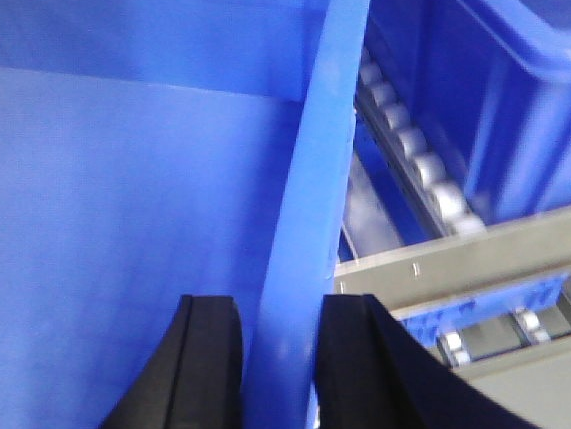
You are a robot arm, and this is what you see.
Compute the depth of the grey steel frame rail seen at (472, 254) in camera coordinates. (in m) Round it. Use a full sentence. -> The camera sees the grey steel frame rail seen at (472, 254) at a depth of 0.39 m.
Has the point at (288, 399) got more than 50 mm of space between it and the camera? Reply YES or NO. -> YES.
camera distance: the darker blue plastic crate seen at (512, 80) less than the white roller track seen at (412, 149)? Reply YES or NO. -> YES.
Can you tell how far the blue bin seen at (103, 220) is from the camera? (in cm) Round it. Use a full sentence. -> From the lens, the blue bin seen at (103, 220) is about 32 cm away.
